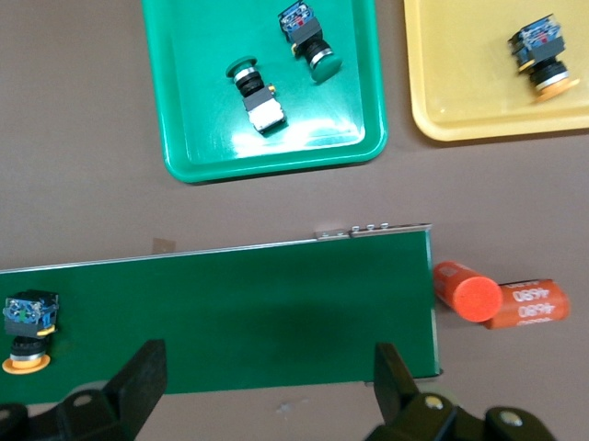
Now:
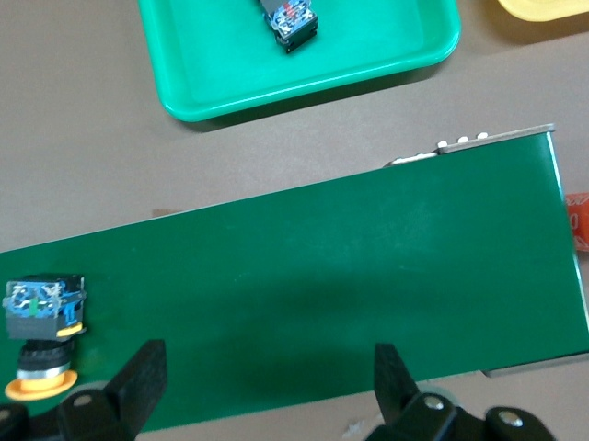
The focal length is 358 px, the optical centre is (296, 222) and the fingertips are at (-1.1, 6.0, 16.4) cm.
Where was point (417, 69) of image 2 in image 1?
[354, 162]
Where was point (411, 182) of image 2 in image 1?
[329, 254]
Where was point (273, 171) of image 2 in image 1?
[245, 220]
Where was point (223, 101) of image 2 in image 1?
[212, 168]
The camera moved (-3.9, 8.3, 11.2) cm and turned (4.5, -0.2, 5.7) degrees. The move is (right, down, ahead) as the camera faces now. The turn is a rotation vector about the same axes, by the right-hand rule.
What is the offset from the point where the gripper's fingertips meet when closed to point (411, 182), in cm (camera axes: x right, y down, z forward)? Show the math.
Same point in image 1: (329, 254)
Lens distortion: small
With the camera's turn undone = (329, 254) rotated by (-4.5, 0.2, -5.7) degrees = (335, 279)
Parallax in y = 279 − 182 = 97 px
Pixels from centre = 279 − 222 = 57 px
Depth = (focal length × move down − pixels from centre × move ahead) / parallax = (358 × 8.3 − 57 × 11.2) / 97 = (2971.4 − 638.4) / 97 = 2333 / 97 = 24.1 cm
Right of the camera = (x − centre x) × depth / focal length = (411 − 296) × 24.1 / 358 = 7.7 cm
Down from the camera = (y − centre y) × depth / focal length = (182 − 222) × 24.1 / 358 = -2.7 cm
From the fingertips = (right, down, depth) − fingertips = (7.7, -2.7, 24.1) − (-1.1, 6.0, 16.4) = (8.8, -8.7, 7.7) cm
If I closed now, would that point be between the fingertips? no
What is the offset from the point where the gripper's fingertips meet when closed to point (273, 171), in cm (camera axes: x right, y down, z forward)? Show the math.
Same point in image 1: (245, 220)
Lens distortion: small
With the camera's turn undone = (245, 220) rotated by (-4.5, 0.2, -5.7) degrees = (248, 253)
Parallax in y = 253 − 171 = 82 px
Pixels from centre = 253 − 222 = 31 px
Depth = (focal length × move down − pixels from centre × move ahead) / parallax = (358 × 8.3 − 31 × 11.2) / 82 = (2971.4 − 347.2) / 82 = 2624.2 / 82 = 32.0 cm
Right of the camera = (x − centre x) × depth / focal length = (273 − 296) × 32.0 / 358 = -2.1 cm
Down from the camera = (y − centre y) × depth / focal length = (171 − 222) × 32.0 / 358 = -4.6 cm
From the fingertips = (right, down, depth) − fingertips = (-2.1, -4.6, 32.0) − (-1.1, 6.0, 16.4) = (-1.0, -10.6, 15.6) cm
If I closed now, would that point be between the fingertips? no
